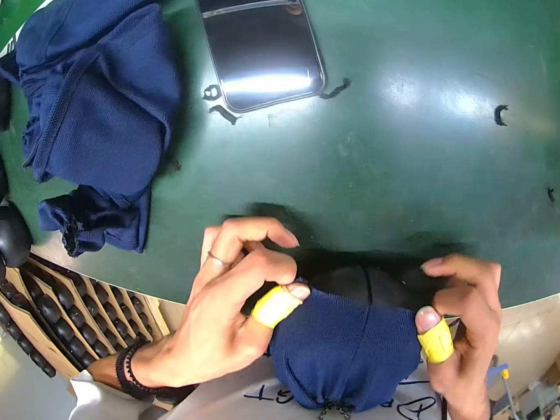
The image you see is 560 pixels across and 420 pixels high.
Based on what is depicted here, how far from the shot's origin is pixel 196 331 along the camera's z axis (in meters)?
0.161

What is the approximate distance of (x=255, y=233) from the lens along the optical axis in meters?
0.180

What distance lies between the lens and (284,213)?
214 millimetres

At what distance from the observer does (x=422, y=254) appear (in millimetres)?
208

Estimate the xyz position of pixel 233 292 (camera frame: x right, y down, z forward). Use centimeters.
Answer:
(-2.9, 5.2, 15.4)

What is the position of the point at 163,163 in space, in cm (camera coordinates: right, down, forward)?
(-10.4, -4.1, 20.9)

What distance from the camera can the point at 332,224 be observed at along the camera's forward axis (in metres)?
0.209

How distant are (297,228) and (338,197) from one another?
1.78 inches

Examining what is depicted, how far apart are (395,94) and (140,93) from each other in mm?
326

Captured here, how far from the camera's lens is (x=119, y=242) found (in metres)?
0.239

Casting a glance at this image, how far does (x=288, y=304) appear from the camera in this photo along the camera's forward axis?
17.2cm

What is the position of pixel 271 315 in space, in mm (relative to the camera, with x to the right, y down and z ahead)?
(-6, 76, 172)

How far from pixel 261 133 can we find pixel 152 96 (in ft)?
0.275

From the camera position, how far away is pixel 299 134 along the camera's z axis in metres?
0.180

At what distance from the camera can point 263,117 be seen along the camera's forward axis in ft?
0.583
